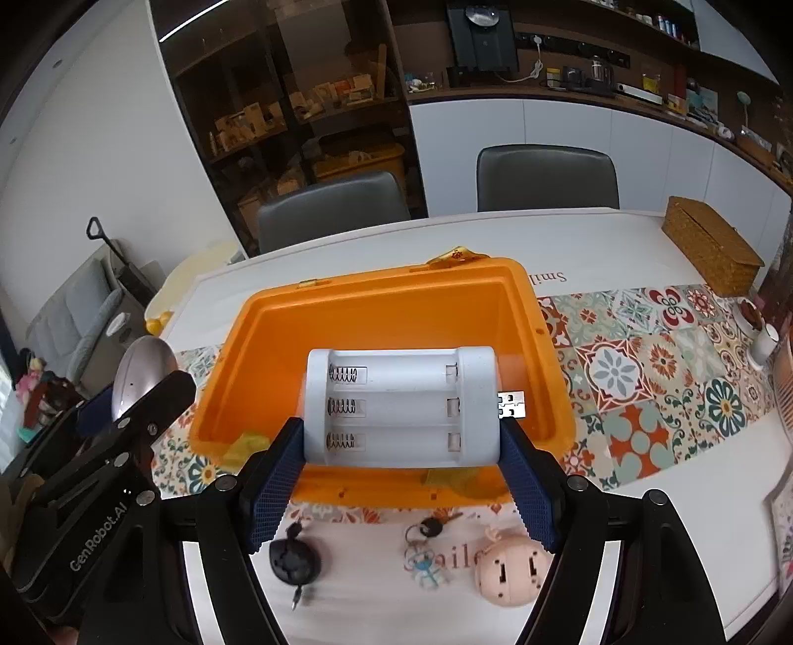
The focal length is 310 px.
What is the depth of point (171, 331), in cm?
58.5
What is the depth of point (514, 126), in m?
0.810
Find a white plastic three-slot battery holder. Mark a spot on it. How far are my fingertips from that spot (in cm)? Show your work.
Where the fingertips would meet: pixel (403, 426), depth: about 12.9 cm
White plastic three-slot battery holder: pixel (381, 408), depth: about 11.6 cm
Forward = object depth - fingertip depth = 11.6 - 12.9 = -1.3 cm
Right of the fingertips: about -0.9 cm
Down from the fingertips: about -1.1 cm
Total distance = sqrt(forward^2 + right^2 + down^2) = sqrt((-1.3)^2 + (-0.9)^2 + (-1.1)^2) = 1.9 cm
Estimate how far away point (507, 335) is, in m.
0.281
